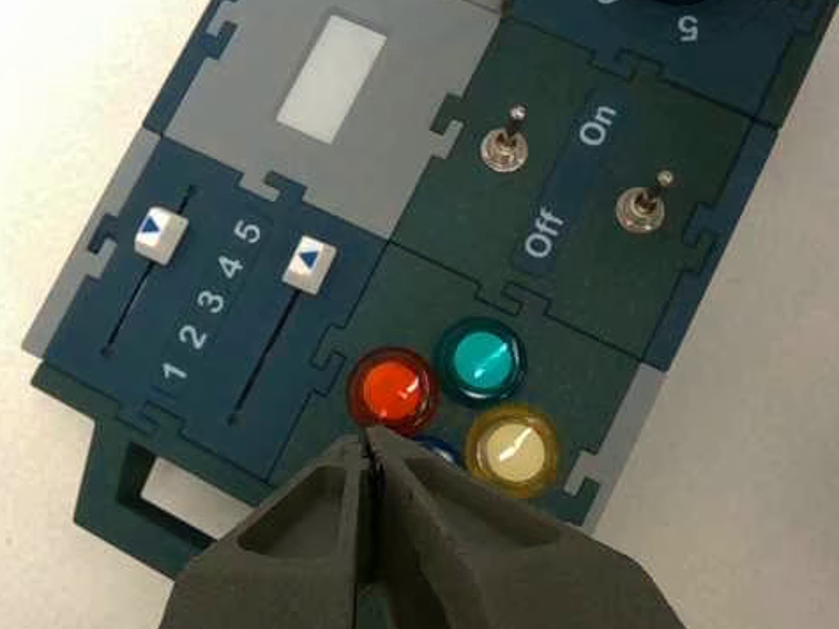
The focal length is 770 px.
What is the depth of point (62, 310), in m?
0.30
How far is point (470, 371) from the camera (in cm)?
26.7
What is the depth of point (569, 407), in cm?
27.1
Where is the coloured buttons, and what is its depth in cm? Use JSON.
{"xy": [481, 361], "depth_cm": 26.7}
